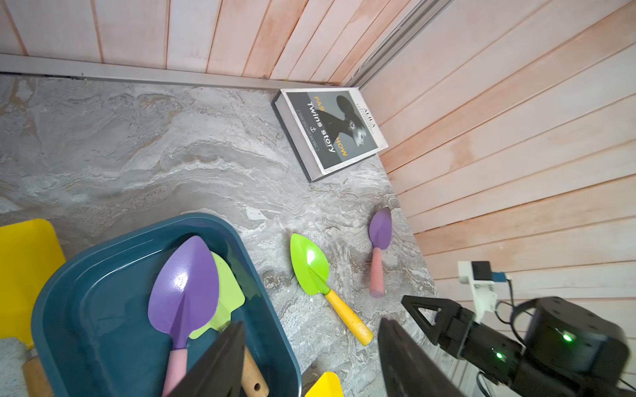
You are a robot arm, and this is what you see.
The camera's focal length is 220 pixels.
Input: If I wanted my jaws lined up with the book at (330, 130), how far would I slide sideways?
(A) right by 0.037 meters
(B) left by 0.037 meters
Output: (A)
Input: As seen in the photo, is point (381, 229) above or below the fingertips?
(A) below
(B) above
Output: (B)
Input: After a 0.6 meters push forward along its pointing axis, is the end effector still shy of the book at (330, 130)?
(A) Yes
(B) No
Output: (B)
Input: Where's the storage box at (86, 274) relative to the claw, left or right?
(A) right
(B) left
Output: (B)
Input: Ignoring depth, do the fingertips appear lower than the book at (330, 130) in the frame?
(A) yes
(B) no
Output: (A)
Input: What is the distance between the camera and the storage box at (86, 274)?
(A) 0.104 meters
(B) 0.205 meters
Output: (B)
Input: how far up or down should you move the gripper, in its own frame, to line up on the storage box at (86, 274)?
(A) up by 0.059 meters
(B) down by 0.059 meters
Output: (B)
